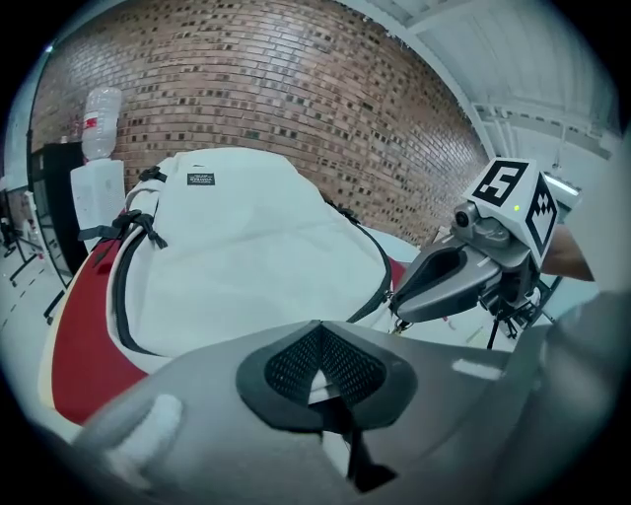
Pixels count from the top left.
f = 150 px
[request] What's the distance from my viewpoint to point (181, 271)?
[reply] 10.0 centimetres
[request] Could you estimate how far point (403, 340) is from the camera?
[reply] 6.4 centimetres
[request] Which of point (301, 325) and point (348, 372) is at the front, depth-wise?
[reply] point (348, 372)
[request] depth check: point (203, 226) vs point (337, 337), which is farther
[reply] point (203, 226)
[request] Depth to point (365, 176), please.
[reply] 115.7 centimetres
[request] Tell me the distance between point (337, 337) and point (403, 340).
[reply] 3.9 centimetres
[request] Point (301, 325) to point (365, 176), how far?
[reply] 131.9 centimetres
